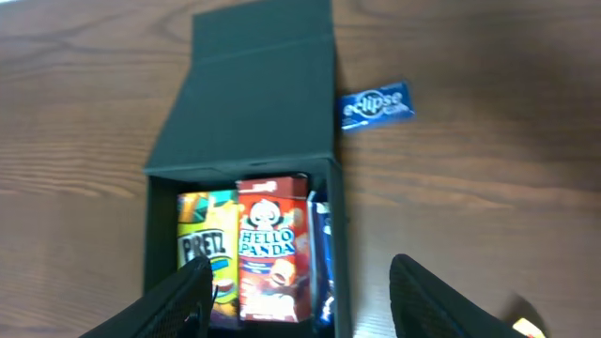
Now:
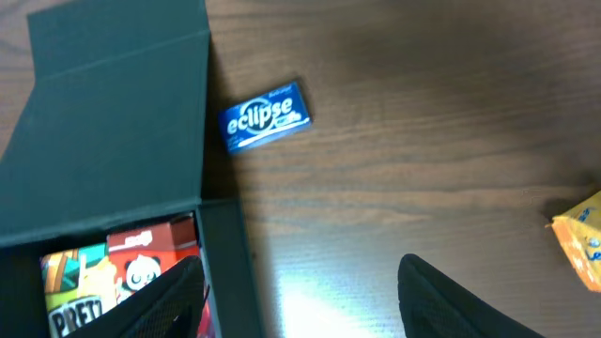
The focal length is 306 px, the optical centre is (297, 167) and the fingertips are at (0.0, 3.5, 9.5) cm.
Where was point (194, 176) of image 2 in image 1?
[326, 135]
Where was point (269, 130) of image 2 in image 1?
[379, 116]
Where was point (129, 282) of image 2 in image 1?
[252, 218]
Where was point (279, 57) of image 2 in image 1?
[389, 61]
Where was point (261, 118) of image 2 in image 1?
[373, 106]
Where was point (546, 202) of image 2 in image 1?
out of view
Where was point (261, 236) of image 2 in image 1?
[358, 204]
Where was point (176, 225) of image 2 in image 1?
[296, 180]
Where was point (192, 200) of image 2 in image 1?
[323, 153]
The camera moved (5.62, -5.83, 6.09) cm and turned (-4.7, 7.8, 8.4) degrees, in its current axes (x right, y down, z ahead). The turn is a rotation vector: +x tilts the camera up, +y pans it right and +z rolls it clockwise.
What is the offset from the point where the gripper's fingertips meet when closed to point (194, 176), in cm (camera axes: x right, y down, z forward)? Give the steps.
Match in image 1: (326, 135)
Lens distortion: small
Corrected for the turn = (326, 135) rotated by (4.7, -7.8, -8.4) degrees = (278, 109)
Parallax in x = 278 - 194 = 84 px
Pixels from centre = 278 - 297 = -19 px
Depth = (focal length * move right - pixels from centre * move ahead) / parallax = (306 * 5.62 - (-19) * 6.09) / 84 = (1719.72 - (-115.71)) / 84 = 1835.43 / 84 = 21.9 cm
Right of the camera = (x - centre x) * depth / focal length = (194 - 297) * 21.9 / 306 = -7.4 cm
Down from the camera = (y - centre y) * depth / focal length = (176 - 167) * 21.9 / 306 = 0.6 cm
Offset = (right, down, depth) - fingertips = (-7.4, 0.6, 21.9) - (0.0, 3.5, 9.5) = (-7.4, -2.9, 12.4) cm
Between the fingers? no
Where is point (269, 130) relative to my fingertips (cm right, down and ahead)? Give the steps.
Match in image 1: (379, 116)
Lens distortion: small
Corrected for the turn = (379, 116) rotated by (4.7, -7.8, -8.4) degrees = (327, 83)
Parallax in x = 327 - 269 = 58 px
Pixels from centre = 327 - 297 = 30 px
Depth = (focal length * move right - pixels from centre * move ahead) / parallax = (306 * 5.62 - 30 * 6.09) / 58 = (1719.72 - 182.7) / 58 = 1537.02 / 58 = 26.5 cm
Right of the camera = (x - centre x) * depth / focal length = (269 - 297) * 26.5 / 306 = -2.4 cm
Down from the camera = (y - centre y) * depth / focal length = (130 - 167) * 26.5 / 306 = -3.2 cm
Offset = (right, down, depth) - fingertips = (-2.4, -3.2, 26.5) - (0.0, 3.5, 9.5) = (-2.4, -6.7, 17.0) cm
Between the fingers? no
